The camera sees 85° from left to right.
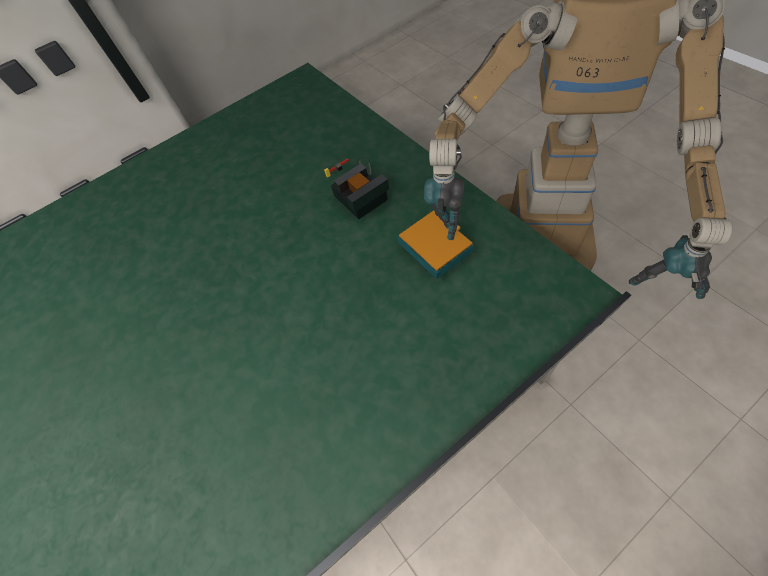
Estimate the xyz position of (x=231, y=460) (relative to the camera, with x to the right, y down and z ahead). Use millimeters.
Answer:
(-460, 520, 1260)

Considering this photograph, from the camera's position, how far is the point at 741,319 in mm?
2060

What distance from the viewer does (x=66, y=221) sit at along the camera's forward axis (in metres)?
1.892

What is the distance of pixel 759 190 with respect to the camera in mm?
2430

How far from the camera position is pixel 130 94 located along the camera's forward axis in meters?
2.148

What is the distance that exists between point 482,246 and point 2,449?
1.760 meters

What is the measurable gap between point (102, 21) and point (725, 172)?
3.436 meters

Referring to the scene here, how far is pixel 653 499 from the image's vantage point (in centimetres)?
172.6

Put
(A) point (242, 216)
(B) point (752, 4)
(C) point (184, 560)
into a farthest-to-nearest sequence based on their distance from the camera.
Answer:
(B) point (752, 4) → (A) point (242, 216) → (C) point (184, 560)

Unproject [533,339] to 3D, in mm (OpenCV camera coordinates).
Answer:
(478, 165, 1337)

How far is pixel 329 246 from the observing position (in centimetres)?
163.2

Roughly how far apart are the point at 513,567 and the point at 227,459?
122.4 centimetres

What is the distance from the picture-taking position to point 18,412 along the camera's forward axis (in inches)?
56.34

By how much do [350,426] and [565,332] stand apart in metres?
0.739

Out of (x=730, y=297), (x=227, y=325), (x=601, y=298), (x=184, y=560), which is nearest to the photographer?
(x=184, y=560)

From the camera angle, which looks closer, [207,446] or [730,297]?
[207,446]

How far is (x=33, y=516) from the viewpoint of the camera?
1.248m

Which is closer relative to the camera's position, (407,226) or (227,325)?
(227,325)

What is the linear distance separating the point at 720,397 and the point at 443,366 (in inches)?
57.82

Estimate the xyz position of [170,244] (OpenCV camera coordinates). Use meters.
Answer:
(-0.889, -0.181, 1.741)

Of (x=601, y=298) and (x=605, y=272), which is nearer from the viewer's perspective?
(x=601, y=298)

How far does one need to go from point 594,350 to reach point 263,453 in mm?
1635

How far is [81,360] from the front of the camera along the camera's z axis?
1506 mm
